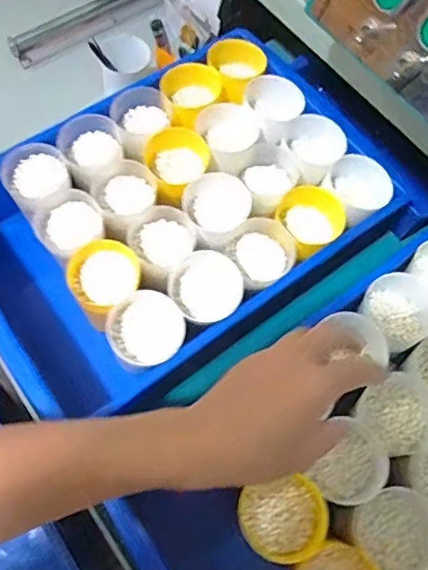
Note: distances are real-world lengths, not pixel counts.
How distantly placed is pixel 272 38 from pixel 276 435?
0.579m

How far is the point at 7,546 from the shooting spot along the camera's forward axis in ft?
2.630

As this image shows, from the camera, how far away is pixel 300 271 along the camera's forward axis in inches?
18.99

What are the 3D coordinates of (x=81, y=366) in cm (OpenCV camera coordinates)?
(-15.6, 9.6, 60.8)

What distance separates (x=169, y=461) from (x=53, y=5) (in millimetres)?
830

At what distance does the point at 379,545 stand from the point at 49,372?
0.378 m

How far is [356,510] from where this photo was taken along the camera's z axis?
0.428 metres

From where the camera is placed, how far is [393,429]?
0.467 metres

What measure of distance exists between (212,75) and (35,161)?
0.218m

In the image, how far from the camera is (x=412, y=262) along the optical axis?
0.513 m

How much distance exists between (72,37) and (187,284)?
50.1 centimetres

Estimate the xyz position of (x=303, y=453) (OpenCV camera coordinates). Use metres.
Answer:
(0.053, 0.102, 0.328)

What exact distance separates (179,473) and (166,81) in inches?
16.66

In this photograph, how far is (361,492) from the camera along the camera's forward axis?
0.443 m

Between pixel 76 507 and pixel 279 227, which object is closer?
pixel 76 507

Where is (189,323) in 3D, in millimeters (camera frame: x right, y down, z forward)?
(-22, 33, 455)

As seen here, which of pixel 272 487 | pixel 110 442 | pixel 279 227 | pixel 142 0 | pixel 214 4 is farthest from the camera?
pixel 142 0

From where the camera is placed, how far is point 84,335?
1.953ft

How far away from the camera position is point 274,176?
555 millimetres

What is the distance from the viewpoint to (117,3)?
766 mm

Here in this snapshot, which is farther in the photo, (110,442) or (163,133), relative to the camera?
(163,133)

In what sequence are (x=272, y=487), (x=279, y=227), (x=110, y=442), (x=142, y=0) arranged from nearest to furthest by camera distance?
(x=110, y=442)
(x=272, y=487)
(x=279, y=227)
(x=142, y=0)
